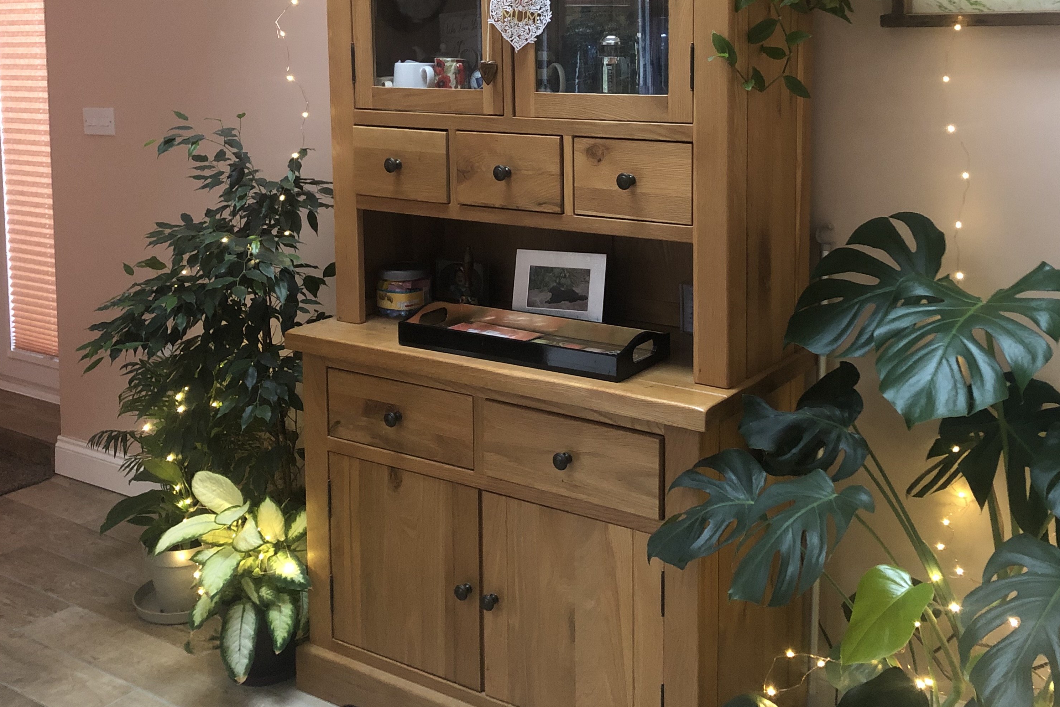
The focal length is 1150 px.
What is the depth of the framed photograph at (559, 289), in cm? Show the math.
Opposite edges: (513, 285), (604, 285)
Actual span ≈ 18.9 cm
Span in the image = 604 - 513 = 91 px
Depth = focal length × actual span / span in the image = 1150 × 18.9 / 91 = 238.8 cm
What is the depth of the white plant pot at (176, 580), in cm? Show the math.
Opposite edges: (172, 549), (172, 612)
Actual span ≈ 15.2 cm
Span in the image = 612 - 549 = 63 px
Depth = focal length × actual span / span in the image = 1150 × 15.2 / 63 = 277.5 cm
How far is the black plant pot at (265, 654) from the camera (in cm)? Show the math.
Opposite edges: (261, 616), (261, 687)
Actual span ≈ 15.6 cm
Span in the image = 687 - 616 = 71 px
Depth = focal length × actual span / span in the image = 1150 × 15.6 / 71 = 252.7 cm
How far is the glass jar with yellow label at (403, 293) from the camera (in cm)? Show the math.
Opposite edges: (403, 262), (403, 318)
Actual span ≈ 12.1 cm
Span in the image = 318 - 262 = 56 px
Depth = focal length × actual span / span in the image = 1150 × 12.1 / 56 = 248.5 cm
